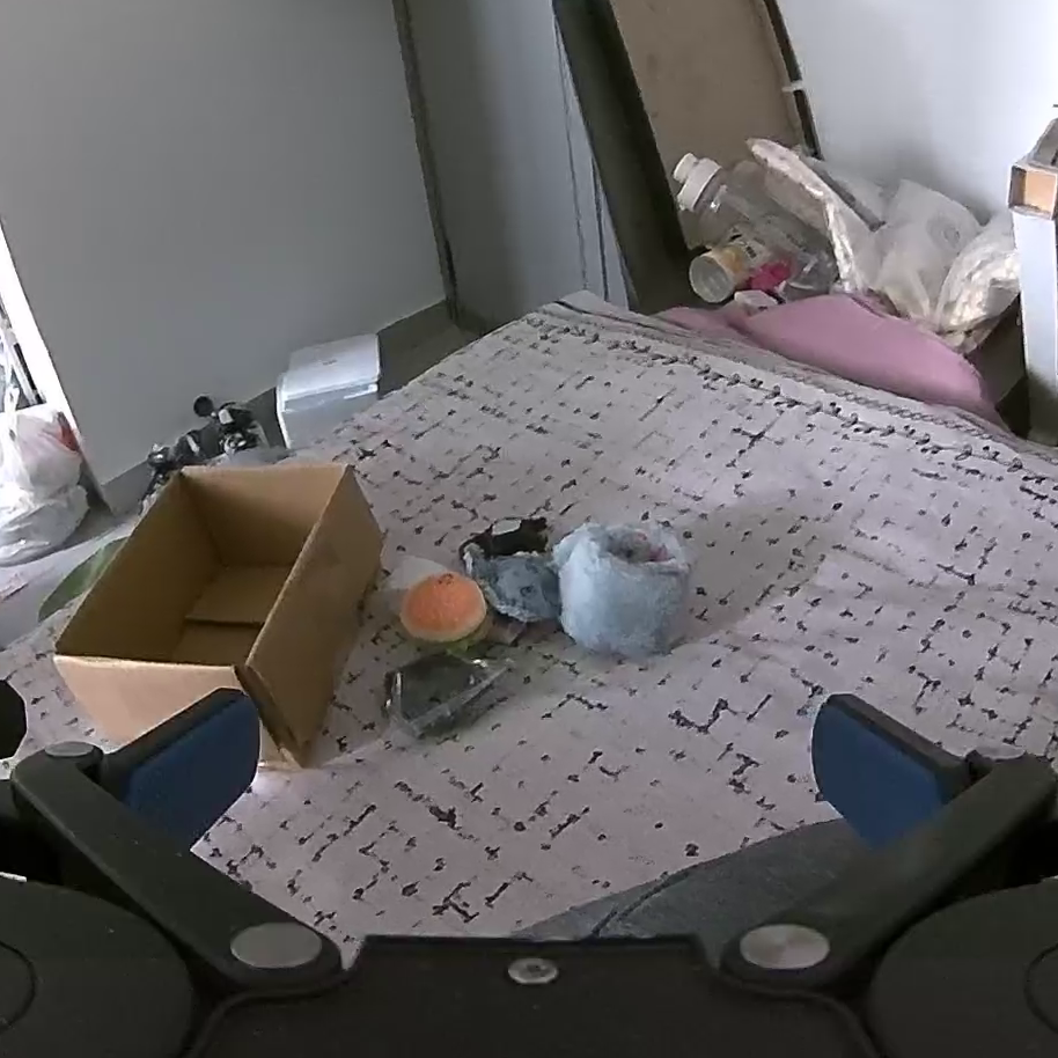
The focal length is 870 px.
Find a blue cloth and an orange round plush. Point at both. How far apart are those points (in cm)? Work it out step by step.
Blue cloth: pixel (523, 587), depth: about 54.9 cm
Orange round plush: pixel (442, 610), depth: about 53.4 cm
Gap in the image plane: about 5.2 cm
Depth gap = 54.9 - 53.4 = 1.5 cm
Distance = sqrt(gap in the image plane^2 + depth gap^2) = sqrt(5.2^2 + 1.5^2) = 5.4 cm
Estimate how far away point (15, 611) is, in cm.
136.4
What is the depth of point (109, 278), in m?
1.421
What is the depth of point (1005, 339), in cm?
83.1
